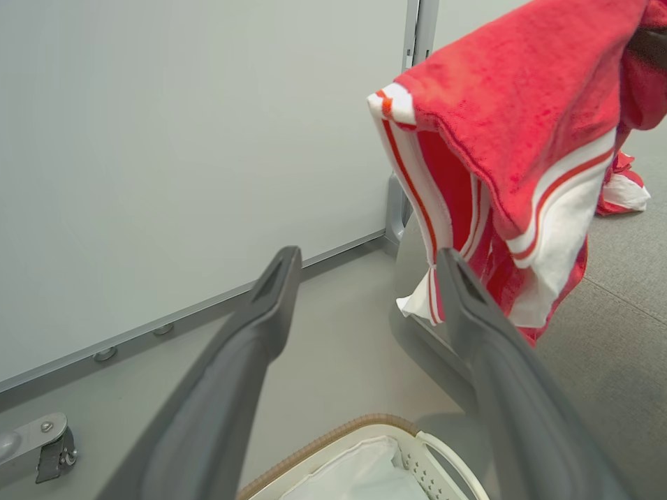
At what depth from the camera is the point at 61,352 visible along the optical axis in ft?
1.88

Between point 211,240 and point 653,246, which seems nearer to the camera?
point 653,246

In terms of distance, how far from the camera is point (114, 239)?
0.53 m

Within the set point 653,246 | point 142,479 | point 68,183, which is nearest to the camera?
point 142,479

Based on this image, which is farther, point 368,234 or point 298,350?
point 368,234

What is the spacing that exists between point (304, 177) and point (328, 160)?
63 millimetres

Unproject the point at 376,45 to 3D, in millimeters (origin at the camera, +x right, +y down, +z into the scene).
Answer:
(81, -385, 617)

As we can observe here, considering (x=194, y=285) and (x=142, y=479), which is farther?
(x=194, y=285)

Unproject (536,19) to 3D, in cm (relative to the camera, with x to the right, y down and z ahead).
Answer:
(7.8, -8.8, 11.8)

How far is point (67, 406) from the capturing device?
59.5 cm

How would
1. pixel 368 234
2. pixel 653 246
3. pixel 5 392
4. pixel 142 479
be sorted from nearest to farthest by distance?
pixel 142 479 < pixel 653 246 < pixel 5 392 < pixel 368 234

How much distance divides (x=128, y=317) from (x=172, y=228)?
0.595ft

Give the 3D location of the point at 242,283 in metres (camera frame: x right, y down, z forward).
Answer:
(-0.184, 0.069, 0.717)

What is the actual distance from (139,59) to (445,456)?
0.60 metres

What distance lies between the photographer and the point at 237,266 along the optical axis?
68.9 centimetres

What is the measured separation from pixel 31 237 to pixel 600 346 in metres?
0.71

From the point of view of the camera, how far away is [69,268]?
518mm

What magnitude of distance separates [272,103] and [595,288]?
0.53 meters

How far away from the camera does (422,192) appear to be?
0.13 m

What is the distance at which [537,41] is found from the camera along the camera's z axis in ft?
0.39

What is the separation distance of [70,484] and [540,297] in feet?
2.19

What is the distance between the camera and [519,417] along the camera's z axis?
59mm

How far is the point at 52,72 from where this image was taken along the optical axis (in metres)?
0.40
